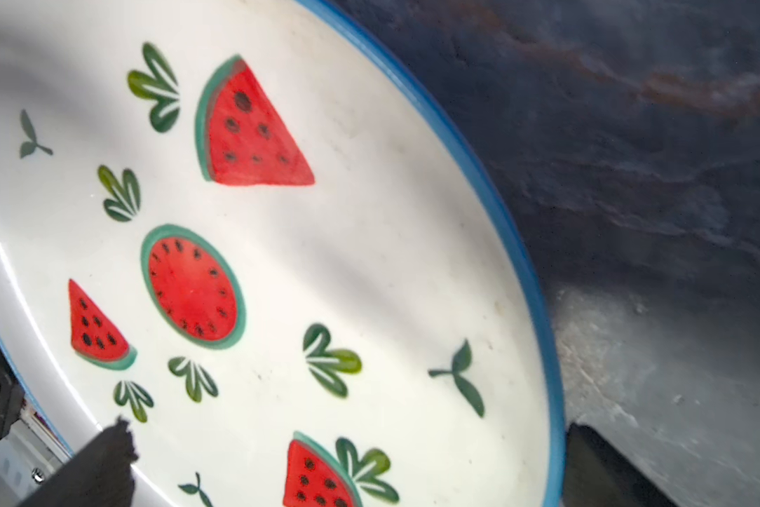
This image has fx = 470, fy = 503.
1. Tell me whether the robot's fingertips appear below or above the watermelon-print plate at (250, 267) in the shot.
Below
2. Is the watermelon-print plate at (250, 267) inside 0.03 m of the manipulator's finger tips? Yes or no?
No
